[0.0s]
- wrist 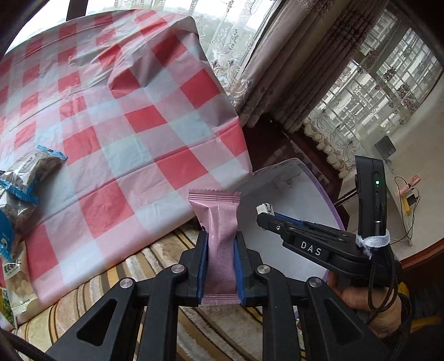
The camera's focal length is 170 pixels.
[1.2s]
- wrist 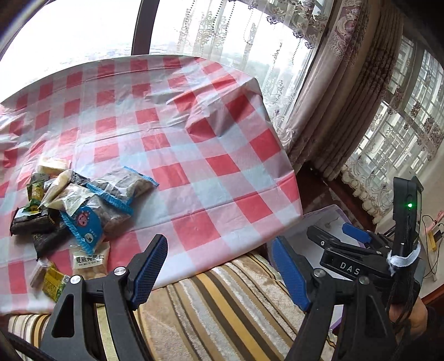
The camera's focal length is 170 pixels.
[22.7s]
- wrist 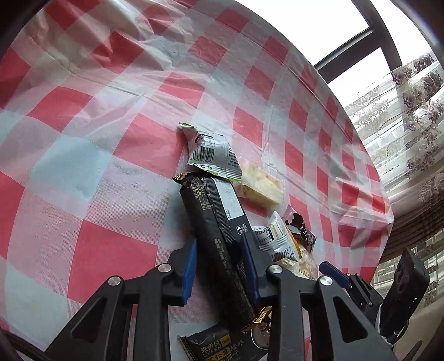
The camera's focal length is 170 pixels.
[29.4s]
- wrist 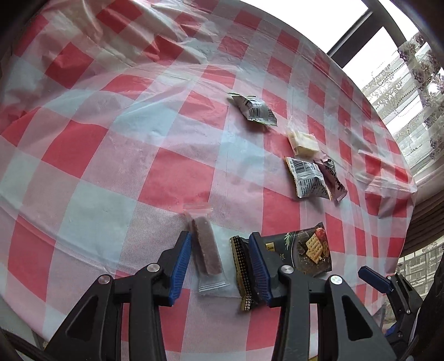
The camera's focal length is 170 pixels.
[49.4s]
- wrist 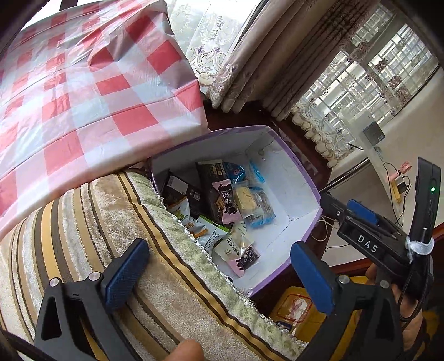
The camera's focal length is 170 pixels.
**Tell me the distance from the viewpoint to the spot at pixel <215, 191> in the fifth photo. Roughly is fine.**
33 cm

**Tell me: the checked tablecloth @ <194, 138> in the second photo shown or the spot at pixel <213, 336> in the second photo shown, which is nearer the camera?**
The spot at pixel <213, 336> in the second photo shown

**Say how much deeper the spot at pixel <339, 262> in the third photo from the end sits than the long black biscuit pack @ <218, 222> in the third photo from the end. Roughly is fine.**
17 cm

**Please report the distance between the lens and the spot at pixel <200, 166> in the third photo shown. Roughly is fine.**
13 cm

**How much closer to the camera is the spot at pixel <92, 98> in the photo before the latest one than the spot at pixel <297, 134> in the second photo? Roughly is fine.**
88 cm

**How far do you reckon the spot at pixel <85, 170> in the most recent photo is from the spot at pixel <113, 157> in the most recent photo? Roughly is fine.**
4 cm

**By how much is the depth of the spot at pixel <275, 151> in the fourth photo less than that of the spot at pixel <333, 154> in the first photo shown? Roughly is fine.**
118 cm

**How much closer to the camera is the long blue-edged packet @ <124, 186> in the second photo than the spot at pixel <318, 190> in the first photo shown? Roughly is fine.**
17 cm

